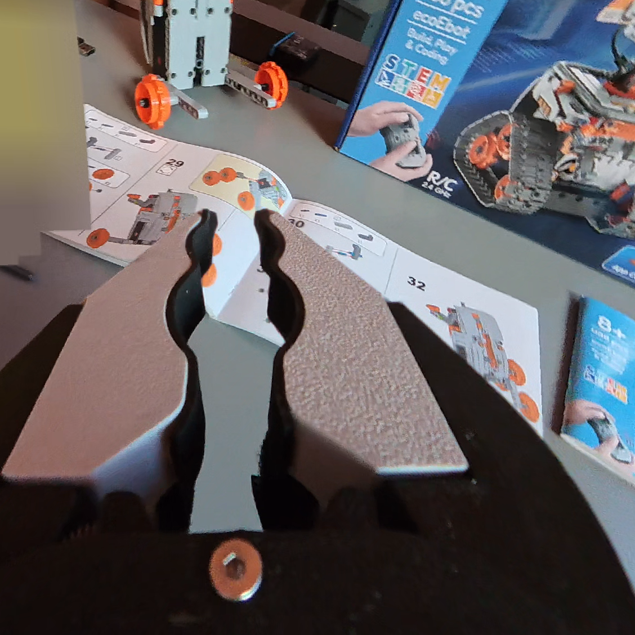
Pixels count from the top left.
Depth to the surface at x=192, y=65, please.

Looking through the camera, the surface at x=192, y=65 is about 0.34m away.

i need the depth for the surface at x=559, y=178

The depth of the surface at x=559, y=178 is 0.34m.

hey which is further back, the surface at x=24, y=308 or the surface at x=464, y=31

Of the surface at x=24, y=308 and the surface at x=464, y=31, the one with the larger depth is the surface at x=464, y=31.

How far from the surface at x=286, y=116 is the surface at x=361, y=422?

The surface at x=361, y=422 and the surface at x=286, y=116 sit about 0.38m from each other.

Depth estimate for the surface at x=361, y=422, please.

The surface at x=361, y=422 has a depth from the camera of 0.08m.

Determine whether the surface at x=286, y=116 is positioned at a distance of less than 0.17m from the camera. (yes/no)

no

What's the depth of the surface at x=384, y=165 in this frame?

The surface at x=384, y=165 lies at roughly 0.38m from the camera.

